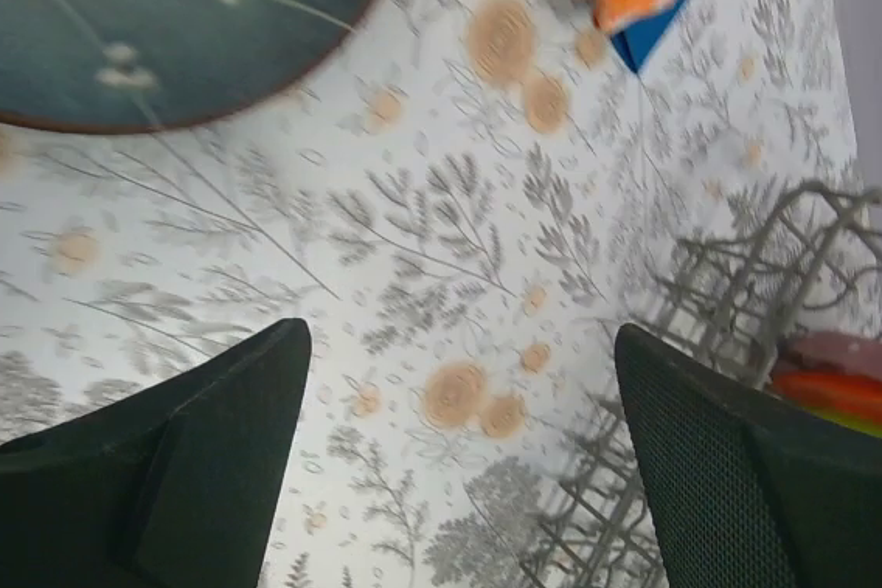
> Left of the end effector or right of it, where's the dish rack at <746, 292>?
Should be right.
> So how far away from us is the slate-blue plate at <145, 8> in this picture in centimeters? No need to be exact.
The depth is 20 centimeters.
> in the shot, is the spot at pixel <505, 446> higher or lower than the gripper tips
In the shot, the spot at pixel <505, 446> appears lower than the gripper tips.
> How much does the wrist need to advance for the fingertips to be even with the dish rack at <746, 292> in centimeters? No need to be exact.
About 19 centimeters, forward only.
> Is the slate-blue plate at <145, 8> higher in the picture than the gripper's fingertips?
Yes.
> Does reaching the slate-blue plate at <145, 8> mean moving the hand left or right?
Left!
